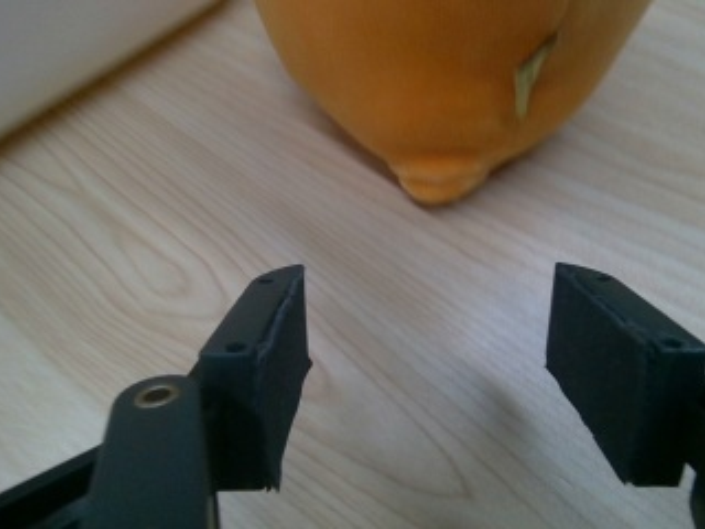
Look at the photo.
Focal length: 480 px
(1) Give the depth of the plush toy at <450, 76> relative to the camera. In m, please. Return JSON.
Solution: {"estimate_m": 0.109}
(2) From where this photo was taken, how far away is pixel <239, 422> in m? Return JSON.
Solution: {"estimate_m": 0.069}
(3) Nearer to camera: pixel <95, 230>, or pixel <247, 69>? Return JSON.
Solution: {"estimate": "pixel <95, 230>"}
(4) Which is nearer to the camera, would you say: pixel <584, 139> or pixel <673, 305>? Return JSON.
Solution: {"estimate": "pixel <673, 305>"}
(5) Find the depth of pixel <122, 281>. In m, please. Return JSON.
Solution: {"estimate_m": 0.142}
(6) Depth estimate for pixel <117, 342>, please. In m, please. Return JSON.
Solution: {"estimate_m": 0.132}
